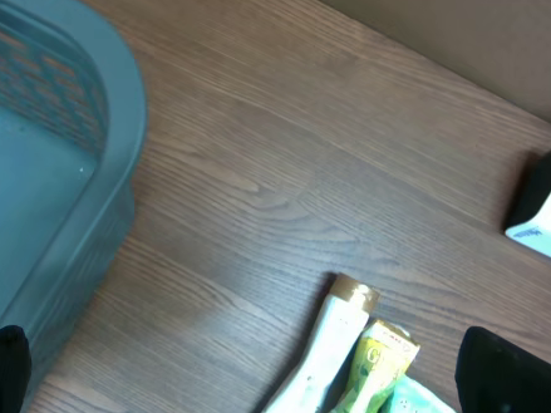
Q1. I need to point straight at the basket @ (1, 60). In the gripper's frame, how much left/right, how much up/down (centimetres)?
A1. left by 17.0 cm and up by 3.8 cm

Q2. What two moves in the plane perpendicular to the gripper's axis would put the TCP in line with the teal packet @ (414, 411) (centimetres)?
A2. right by 18.8 cm and down by 30.8 cm

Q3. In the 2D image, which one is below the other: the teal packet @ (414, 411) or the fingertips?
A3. the teal packet @ (414, 411)

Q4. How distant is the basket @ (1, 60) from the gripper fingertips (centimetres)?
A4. 29.5 cm

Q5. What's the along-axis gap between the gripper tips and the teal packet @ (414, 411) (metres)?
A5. 0.217 m

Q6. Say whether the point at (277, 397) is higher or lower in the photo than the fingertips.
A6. lower

